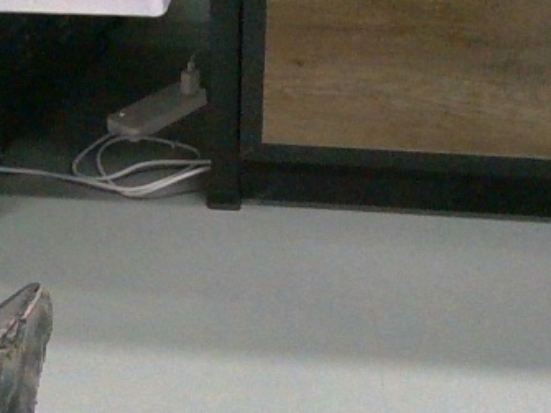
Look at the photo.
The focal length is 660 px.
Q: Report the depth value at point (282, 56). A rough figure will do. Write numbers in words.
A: Eighty-nine centimetres.
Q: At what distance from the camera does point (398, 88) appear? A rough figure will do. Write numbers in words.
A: Ninety-one centimetres.
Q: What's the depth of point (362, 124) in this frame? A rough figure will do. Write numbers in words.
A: Ninety-four centimetres.
